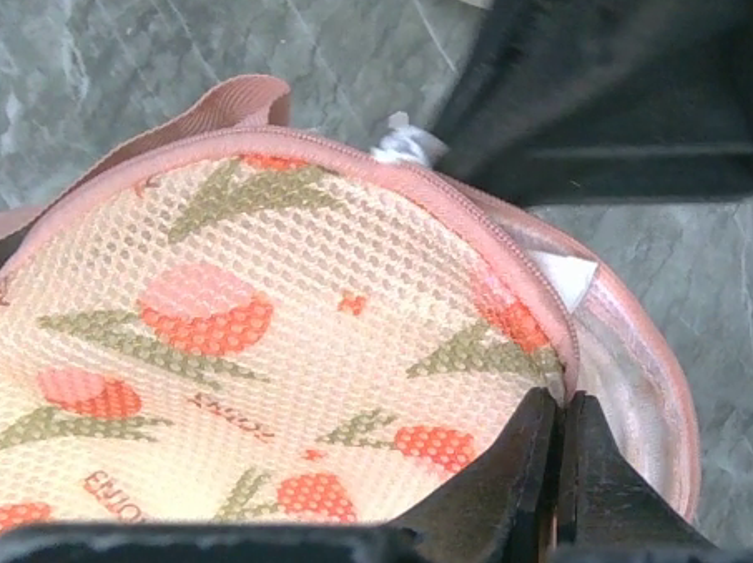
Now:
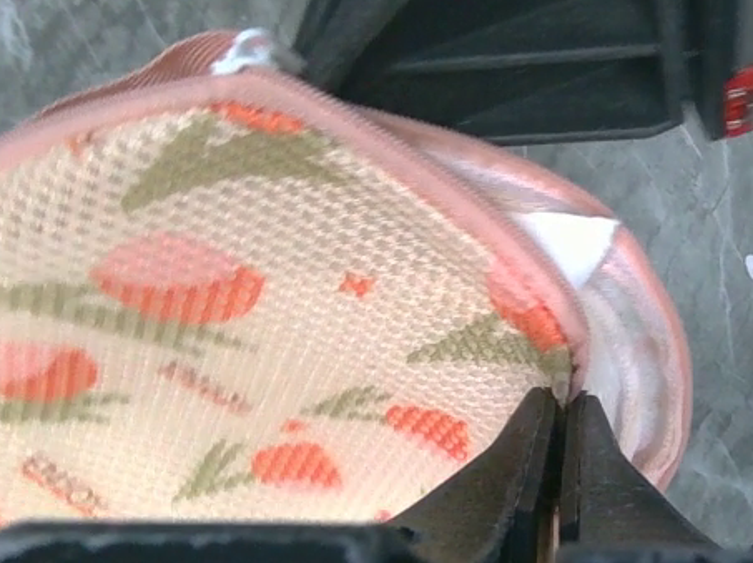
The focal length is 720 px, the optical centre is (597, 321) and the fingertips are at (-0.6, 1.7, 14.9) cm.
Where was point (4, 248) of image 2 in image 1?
[81, 277]
